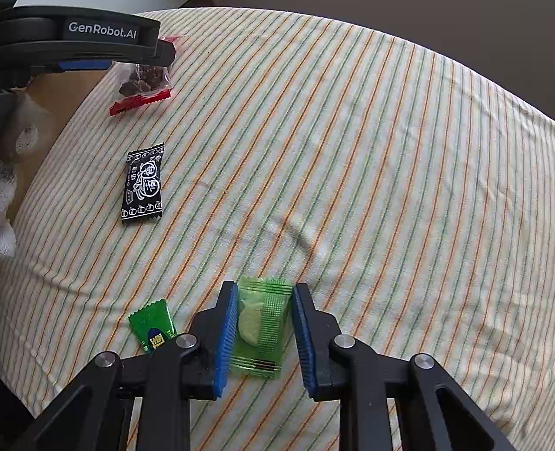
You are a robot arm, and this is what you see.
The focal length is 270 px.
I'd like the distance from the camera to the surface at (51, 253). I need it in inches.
5.1
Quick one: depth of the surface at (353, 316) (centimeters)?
11.4
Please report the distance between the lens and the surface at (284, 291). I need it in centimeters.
11.6
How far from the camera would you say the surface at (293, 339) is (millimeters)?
112
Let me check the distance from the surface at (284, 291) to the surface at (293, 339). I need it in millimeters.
22
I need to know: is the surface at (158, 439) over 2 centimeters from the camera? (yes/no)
yes
